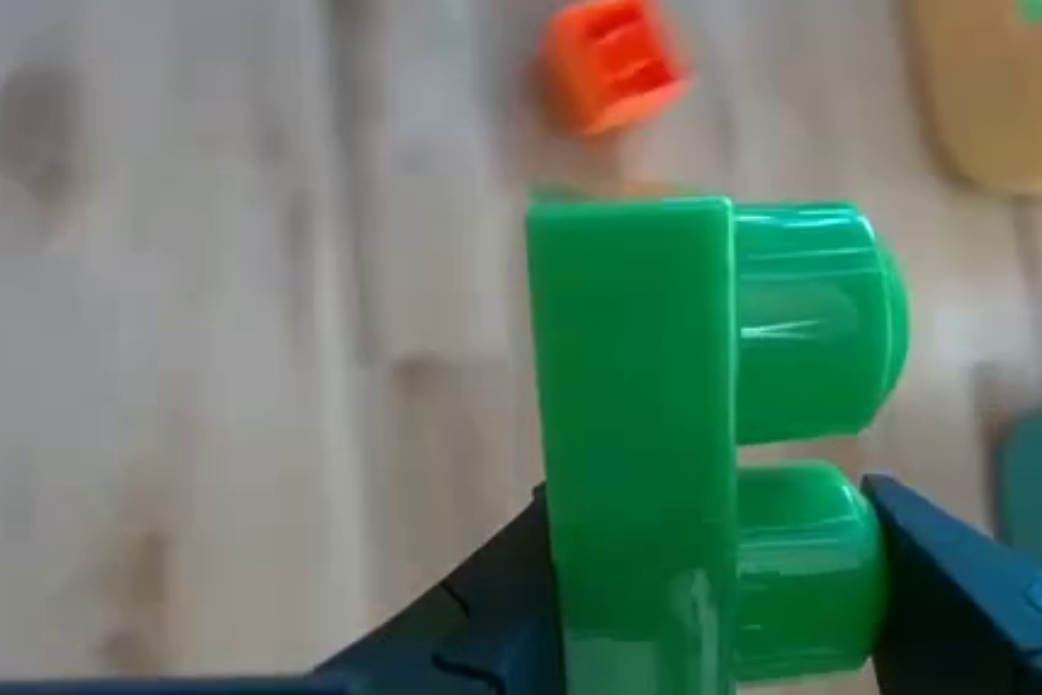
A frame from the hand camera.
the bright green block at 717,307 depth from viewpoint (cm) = 7.3
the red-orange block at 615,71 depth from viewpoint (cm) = 23.2
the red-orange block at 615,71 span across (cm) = 3.8
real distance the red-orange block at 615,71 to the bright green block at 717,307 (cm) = 18.0
